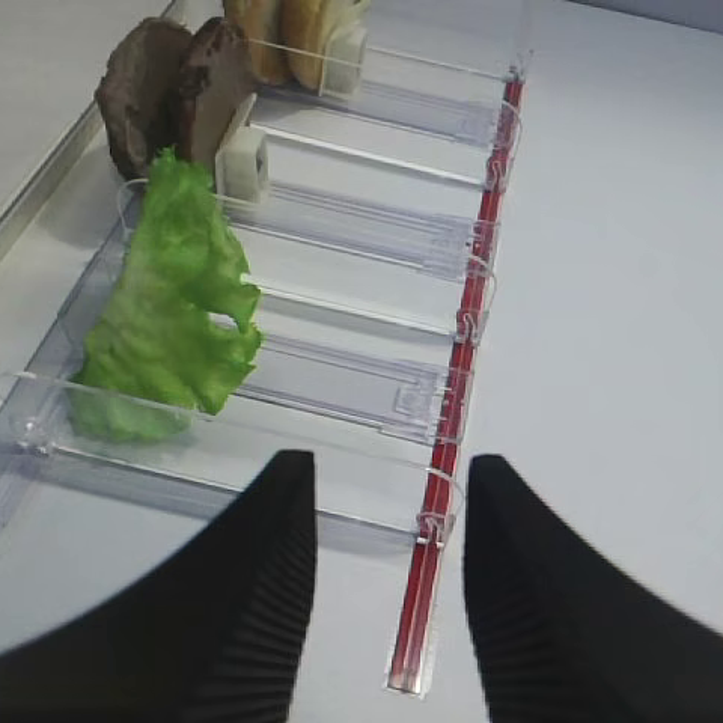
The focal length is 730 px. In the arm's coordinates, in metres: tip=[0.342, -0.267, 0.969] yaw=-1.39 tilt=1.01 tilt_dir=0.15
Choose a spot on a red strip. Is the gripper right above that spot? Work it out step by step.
Red strip: pixel (424, 568)
Where the gripper would land: (369, 698)
Gap right in the picture ~ 0.021 m
Gap up in the picture ~ 0.047 m
Picture right, in the arm's axes = (cos(yaw), sin(yaw)) = (cos(-1.39), sin(-1.39)) = (0.180, -0.984)
Picture up, in the arm's axes = (-sin(yaw), cos(yaw)) = (0.984, 0.180)
Move = gap right * picture right + gap up * picture up = 0.021 * (0.180, -0.984) + 0.047 * (0.984, 0.180) = (0.050, -0.012) m
Goal = tip + move = (0.342, -0.267) + (0.050, -0.012) = (0.392, -0.279) m
Distance to move = sqrt(0.050**2 + (-0.012)**2) = 0.051 m
Lined up (within 0.02 m)? 0.051 >= 0.02, so no
